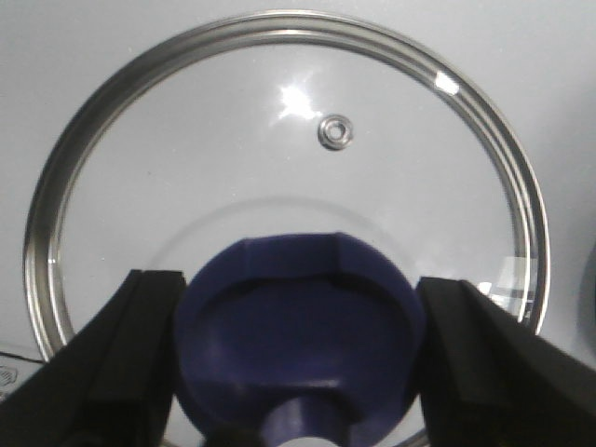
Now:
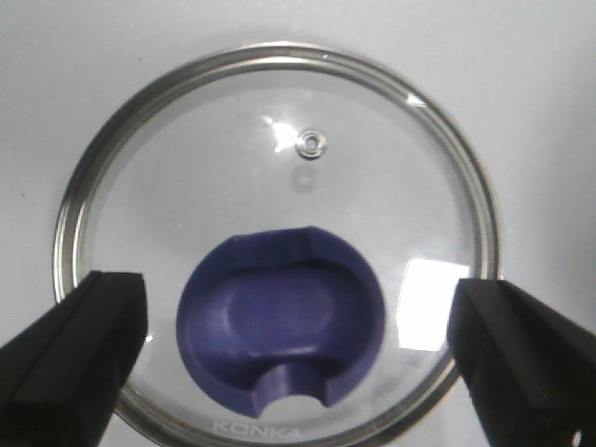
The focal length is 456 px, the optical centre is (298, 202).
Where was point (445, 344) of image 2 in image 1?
hidden
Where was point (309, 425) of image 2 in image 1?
hidden
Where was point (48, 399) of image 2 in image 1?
on the gripper
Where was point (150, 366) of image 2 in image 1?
hidden
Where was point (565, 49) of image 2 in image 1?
[540, 108]
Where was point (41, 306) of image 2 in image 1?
[144, 262]
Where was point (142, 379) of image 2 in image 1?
hidden
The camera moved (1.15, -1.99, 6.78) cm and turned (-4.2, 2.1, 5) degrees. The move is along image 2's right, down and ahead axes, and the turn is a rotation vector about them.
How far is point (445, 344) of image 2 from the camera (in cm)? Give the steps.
Match in image 1: hidden, so can't triangulate
Depth ≈ 19.9 cm
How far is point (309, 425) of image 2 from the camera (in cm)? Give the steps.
Match in image 1: hidden, so can't triangulate
Depth ≈ 20.3 cm
